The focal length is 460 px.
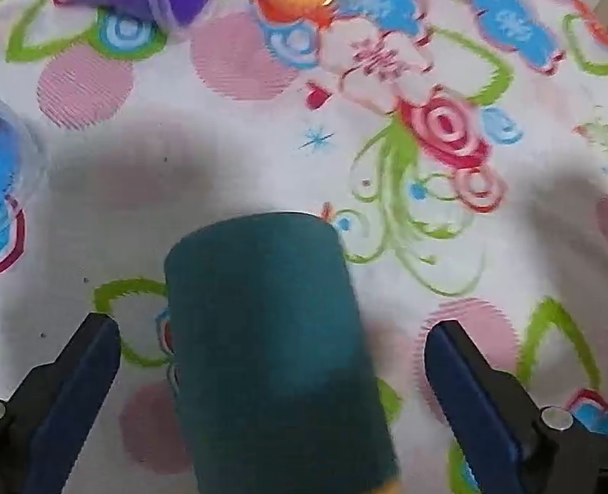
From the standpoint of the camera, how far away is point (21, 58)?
201 mm

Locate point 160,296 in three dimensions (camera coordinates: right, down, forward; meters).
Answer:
(-0.059, 0.021, 0.181)

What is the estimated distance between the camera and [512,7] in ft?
0.926

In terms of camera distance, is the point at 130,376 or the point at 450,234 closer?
the point at 130,376

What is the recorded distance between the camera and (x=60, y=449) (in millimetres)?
76

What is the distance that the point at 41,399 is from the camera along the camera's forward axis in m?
0.077

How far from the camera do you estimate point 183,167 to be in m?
0.199

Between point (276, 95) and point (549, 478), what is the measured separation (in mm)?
202

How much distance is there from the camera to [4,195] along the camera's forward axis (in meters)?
0.177

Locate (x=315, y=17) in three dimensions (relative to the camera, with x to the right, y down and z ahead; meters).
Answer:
(0.008, -0.133, 0.241)

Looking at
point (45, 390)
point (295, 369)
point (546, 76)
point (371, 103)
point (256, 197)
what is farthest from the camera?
point (546, 76)

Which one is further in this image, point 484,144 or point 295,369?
point 484,144

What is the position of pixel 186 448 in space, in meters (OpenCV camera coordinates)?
(-0.045, 0.081, 0.165)

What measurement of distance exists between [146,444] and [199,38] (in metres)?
0.201

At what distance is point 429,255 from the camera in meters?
0.207

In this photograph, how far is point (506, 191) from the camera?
226mm

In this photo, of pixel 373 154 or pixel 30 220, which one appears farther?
pixel 373 154

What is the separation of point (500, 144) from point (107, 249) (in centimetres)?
21.0

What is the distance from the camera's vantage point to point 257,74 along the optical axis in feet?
0.726

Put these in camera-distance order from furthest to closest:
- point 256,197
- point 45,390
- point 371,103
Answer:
point 371,103, point 256,197, point 45,390

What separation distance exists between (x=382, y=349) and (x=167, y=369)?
0.090 m

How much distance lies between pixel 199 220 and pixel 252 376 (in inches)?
3.50

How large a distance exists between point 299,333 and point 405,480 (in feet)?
0.326
